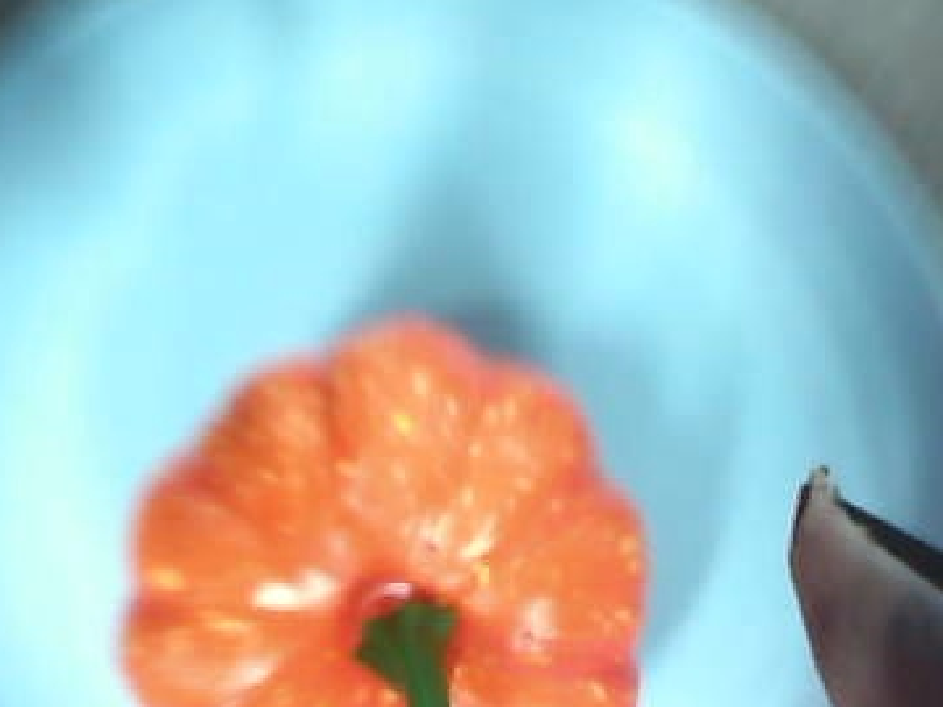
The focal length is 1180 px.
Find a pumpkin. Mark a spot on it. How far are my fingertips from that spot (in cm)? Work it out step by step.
Where the fingertips would meet: at (382, 514), depth ≈ 13.4 cm
Pumpkin: at (395, 545), depth ≈ 15.8 cm
Ahead = object depth - fingertip depth = 15.8 - 13.4 = 2.4 cm
Right of the fingertips ≈ 0.2 cm
Down from the fingertips ≈ 0.9 cm
Straight-line distance = √(ahead² + right² + down²) = √(2.4² + 0.2² + 0.9²) = 2.6 cm
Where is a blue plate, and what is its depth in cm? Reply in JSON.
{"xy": [300, 119], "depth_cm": 22.4}
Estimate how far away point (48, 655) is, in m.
0.22
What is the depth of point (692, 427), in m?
0.21
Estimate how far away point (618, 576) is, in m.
0.16
